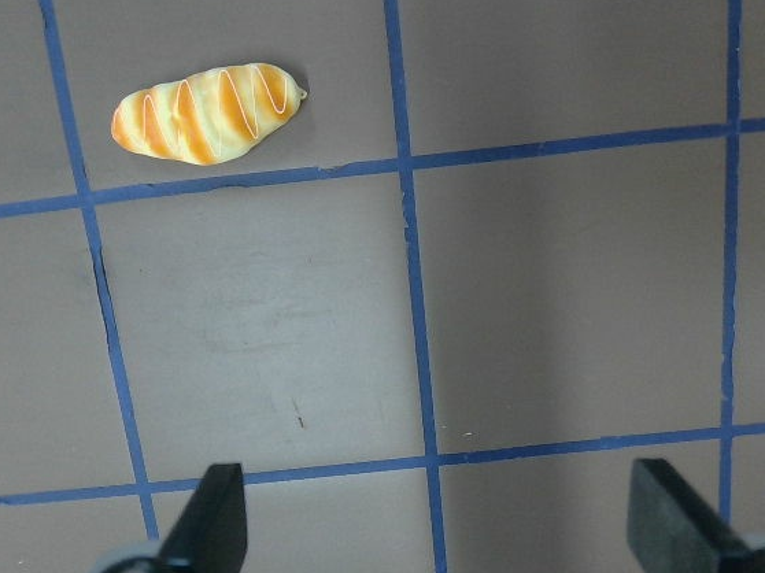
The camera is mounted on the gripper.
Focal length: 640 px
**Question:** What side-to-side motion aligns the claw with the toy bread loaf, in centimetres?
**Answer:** I'd say 14.2 centimetres to the left.

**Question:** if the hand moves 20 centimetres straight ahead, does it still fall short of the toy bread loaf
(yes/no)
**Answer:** yes

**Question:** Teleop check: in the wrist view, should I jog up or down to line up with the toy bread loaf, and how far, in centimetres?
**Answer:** 11.4 centimetres up.

